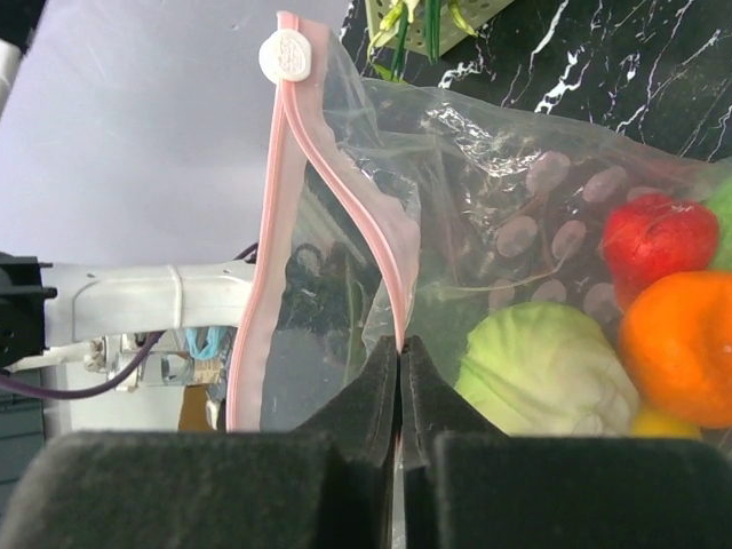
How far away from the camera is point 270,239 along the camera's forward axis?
173mm

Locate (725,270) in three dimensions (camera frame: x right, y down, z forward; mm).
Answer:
(200, -2, 258)

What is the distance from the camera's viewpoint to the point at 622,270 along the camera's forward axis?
27.3 cm

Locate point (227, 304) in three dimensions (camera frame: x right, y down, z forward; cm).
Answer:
(-13.8, 3.1, 50.9)

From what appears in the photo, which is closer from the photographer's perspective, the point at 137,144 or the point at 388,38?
the point at 388,38

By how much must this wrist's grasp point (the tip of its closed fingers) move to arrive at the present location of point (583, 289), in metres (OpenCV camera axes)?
(0.113, -0.012, 0.123)

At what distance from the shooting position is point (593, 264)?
276 mm

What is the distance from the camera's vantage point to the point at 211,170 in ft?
2.60

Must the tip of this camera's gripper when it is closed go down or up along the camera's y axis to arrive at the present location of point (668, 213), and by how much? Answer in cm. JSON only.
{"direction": "up", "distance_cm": 5.6}

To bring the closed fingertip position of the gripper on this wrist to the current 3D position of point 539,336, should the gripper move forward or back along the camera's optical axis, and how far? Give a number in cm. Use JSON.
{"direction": "forward", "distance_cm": 8.8}

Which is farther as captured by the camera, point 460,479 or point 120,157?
point 120,157

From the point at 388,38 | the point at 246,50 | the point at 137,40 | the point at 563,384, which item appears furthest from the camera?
the point at 246,50

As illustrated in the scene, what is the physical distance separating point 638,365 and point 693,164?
0.16 meters

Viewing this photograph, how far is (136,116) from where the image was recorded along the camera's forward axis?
2.284 feet

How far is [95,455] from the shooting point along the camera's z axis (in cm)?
3.4

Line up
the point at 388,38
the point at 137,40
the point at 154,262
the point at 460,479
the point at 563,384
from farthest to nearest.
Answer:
the point at 154,262
the point at 137,40
the point at 388,38
the point at 563,384
the point at 460,479

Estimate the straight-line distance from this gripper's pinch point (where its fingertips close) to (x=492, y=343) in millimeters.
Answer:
101

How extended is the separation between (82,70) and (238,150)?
0.22 metres

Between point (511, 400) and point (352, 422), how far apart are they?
6.30 inches

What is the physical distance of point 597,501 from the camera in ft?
0.10

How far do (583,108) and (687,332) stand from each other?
23.1 centimetres

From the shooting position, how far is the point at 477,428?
0.08m

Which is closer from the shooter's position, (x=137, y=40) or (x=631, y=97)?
(x=631, y=97)

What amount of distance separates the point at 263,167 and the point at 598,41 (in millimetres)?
569

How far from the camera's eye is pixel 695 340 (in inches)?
8.98

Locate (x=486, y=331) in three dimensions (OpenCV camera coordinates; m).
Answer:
(0.059, 0.028, 0.239)

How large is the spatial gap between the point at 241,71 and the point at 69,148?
25.0 cm
